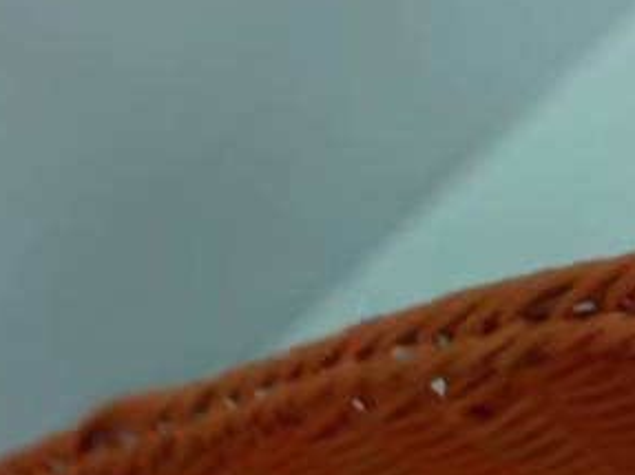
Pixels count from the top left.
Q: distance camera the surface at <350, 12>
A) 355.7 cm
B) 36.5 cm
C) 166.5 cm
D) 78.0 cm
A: B) 36.5 cm
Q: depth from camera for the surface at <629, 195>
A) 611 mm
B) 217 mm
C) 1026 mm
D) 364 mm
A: D) 364 mm
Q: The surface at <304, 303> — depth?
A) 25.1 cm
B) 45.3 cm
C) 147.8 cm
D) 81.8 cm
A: B) 45.3 cm
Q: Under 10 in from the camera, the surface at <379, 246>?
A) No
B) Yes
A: A) No
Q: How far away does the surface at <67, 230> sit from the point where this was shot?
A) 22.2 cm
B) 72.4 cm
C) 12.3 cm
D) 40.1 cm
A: D) 40.1 cm
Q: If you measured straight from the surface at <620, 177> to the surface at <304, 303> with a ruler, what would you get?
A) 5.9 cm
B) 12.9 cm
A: B) 12.9 cm
